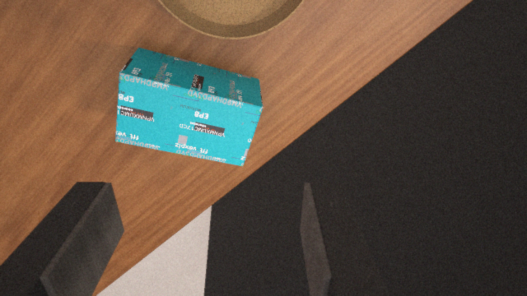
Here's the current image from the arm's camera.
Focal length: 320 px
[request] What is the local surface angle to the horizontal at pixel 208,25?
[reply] 76°.
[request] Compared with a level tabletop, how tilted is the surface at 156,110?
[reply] 0°.
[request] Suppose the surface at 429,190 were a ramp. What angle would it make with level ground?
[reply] 90°.
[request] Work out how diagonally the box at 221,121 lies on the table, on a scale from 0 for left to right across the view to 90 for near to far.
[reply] 17°.
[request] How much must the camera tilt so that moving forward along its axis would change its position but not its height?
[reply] 54°.
